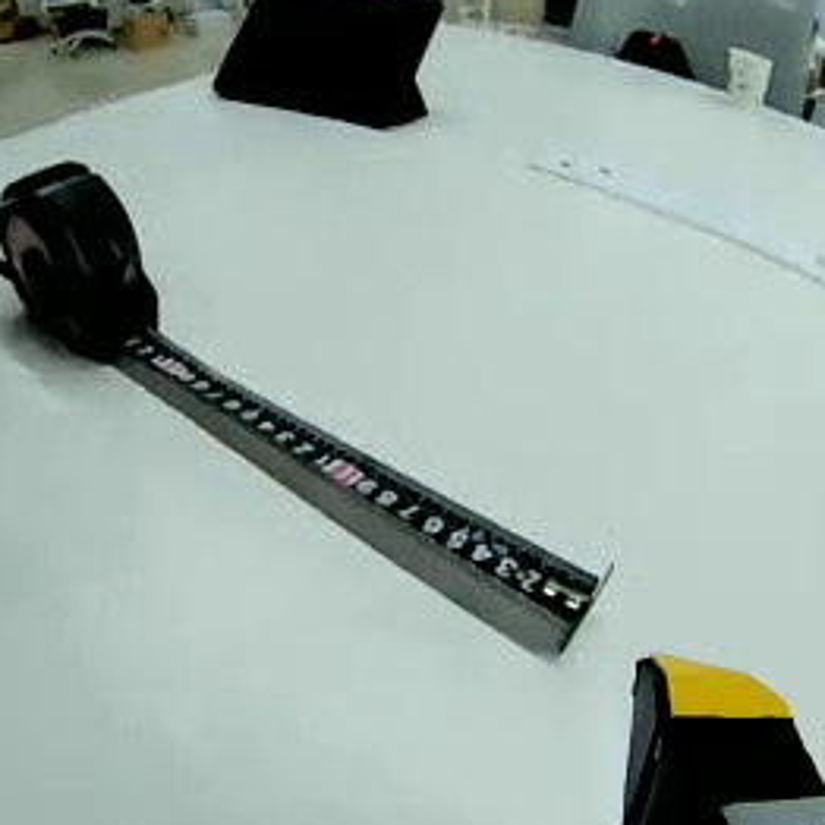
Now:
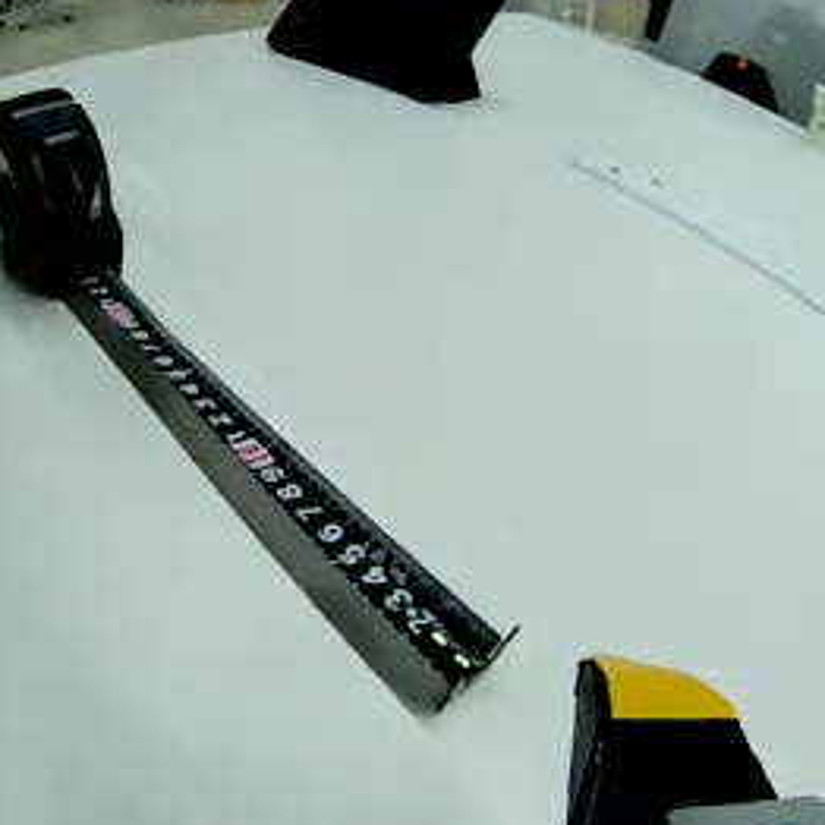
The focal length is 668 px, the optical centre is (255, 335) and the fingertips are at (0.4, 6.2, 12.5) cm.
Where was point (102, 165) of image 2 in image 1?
[130, 230]
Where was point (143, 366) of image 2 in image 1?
[211, 414]
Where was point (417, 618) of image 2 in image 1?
[526, 579]
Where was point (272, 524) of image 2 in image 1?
[378, 530]
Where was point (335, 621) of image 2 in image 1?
[455, 600]
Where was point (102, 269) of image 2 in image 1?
[143, 329]
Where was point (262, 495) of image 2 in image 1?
[365, 508]
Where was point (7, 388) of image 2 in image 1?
[83, 455]
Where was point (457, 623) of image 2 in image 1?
[560, 575]
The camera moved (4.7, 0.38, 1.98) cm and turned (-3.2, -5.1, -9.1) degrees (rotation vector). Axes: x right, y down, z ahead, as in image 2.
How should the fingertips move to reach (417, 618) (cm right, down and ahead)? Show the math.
In image 1: (526, 579)
Lens distortion: too large to triangulate
Depth ≈ 17.0 cm
Right of the camera ≈ 4.5 cm
Down from the camera ≈ 7.9 cm
From the fingertips = (right, down, depth) - fingertips = (4.5, 7.9, 17.0) - (0.4, 6.2, 12.5) = (4.1, 1.7, 4.5) cm
Between the fingers? no
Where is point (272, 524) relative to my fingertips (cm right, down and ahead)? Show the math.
In image 1: (378, 530)
Lens distortion: small
Without the rotation = (378, 530) rotated by (3.2, 5.1, 9.1) degrees = (408, 515)
Parallax in x = 408 - 272 = 136 px
Pixels from centre = 408 - 255 = 153 px
Depth = (focal length · move right - pixels from centre · move ahead) / parallax = (668 · 4.7 - 153 · 1.98) / 136 = (3139.6 - 302.94) / 136 = 2836.66 / 136 = 20.9 cm
Right of the camera ≈ 0.6 cm
Down from the camera ≈ 6.1 cm
From the fingertips = (right, down, depth) - fingertips = (0.6, 6.1, 20.9) - (0.4, 6.2, 12.5) = (0.2, -0.1, 8.4) cm
Between the fingers? no
